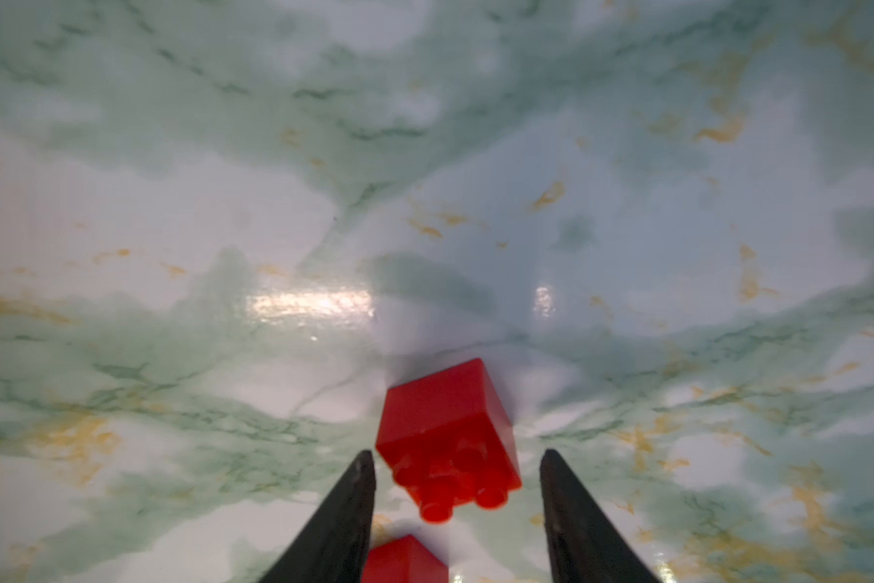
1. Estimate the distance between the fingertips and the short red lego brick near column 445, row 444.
Around 0.015 m to the short red lego brick near column 445, row 444.
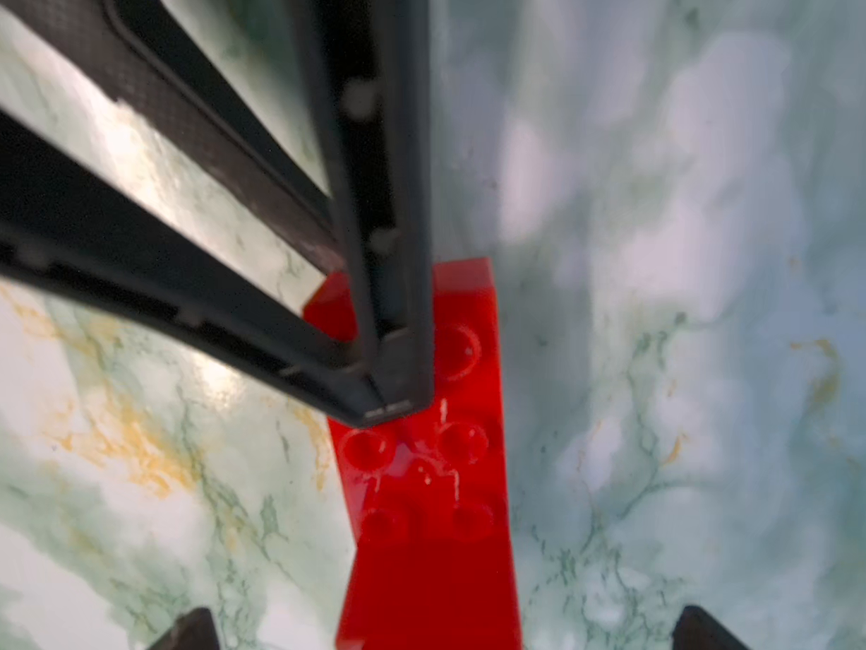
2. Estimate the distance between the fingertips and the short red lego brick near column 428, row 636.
Around 0.021 m to the short red lego brick near column 428, row 636.
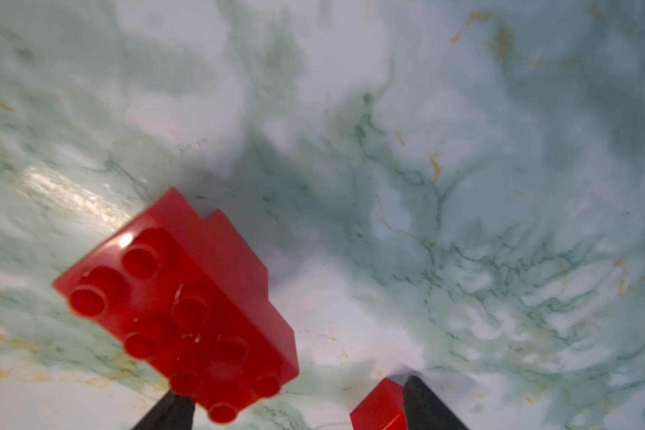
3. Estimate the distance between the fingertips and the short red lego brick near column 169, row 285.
Around 0.056 m to the short red lego brick near column 169, row 285.
